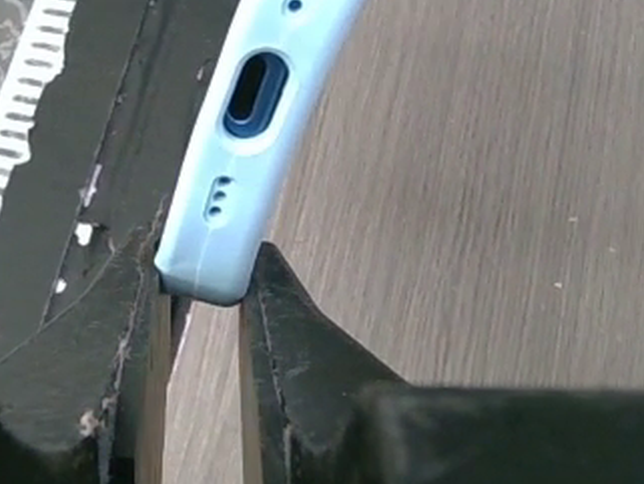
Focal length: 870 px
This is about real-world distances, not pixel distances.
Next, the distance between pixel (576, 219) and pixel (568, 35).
4.1 in.

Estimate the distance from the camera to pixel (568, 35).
18.8 in.

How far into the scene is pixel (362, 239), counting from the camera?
17.7 in.

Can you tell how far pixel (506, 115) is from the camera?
18.3 in.

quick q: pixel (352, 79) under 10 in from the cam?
No.

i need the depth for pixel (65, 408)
3.0 in.

